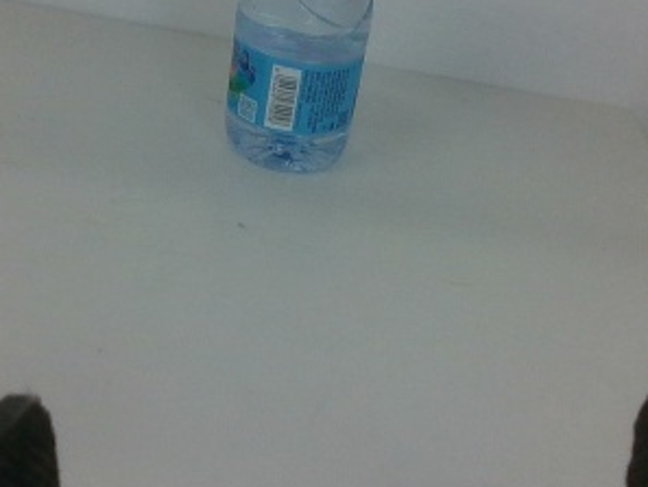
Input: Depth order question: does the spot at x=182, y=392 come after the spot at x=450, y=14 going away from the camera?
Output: no
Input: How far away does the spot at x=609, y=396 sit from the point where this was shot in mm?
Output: 392 mm
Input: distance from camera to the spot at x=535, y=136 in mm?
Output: 596 mm
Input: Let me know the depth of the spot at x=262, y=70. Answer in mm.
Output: 463 mm
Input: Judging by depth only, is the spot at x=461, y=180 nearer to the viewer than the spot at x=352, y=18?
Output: no
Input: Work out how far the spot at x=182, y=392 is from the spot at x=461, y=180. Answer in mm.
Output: 235 mm
